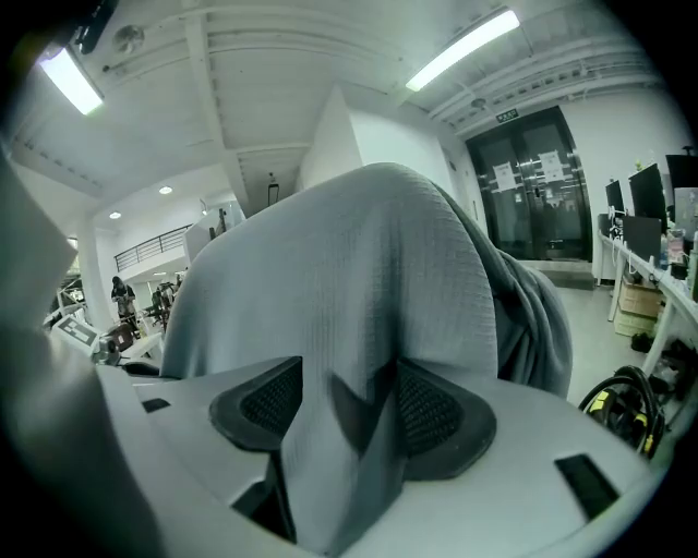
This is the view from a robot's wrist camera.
Along the optical axis, what's the offset from the point at (240, 155) to the point at (493, 228)?
[A] 0.5 m
[B] 1.0 m
[C] 0.7 m
[D] 1.5 m

C

Range to the point at (332, 171)?
[A] 1.0 m
[B] 1.8 m

B

What's the camera's distance to the point at (237, 179)?
[A] 2.2 m
[B] 1.1 m
[C] 1.6 m

A

How much distance separates the camera from the point at (420, 140)?
[A] 2.3 m
[B] 1.6 m
[C] 3.4 m

B

